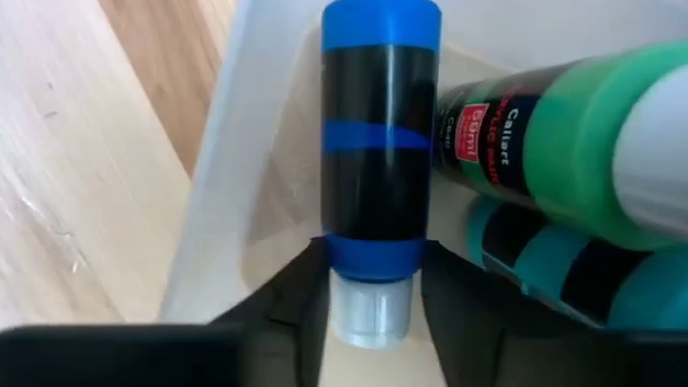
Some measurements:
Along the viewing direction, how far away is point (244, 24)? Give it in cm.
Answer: roughly 11.0 cm
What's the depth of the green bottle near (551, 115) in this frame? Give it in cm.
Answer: roughly 6.5 cm
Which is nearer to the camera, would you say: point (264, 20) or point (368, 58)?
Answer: point (368, 58)
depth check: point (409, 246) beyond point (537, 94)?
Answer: yep
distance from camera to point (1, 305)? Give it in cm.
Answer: roughly 11.7 cm
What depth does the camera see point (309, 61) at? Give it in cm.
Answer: roughly 11.4 cm
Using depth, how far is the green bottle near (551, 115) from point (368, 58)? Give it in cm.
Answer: roughly 4.2 cm
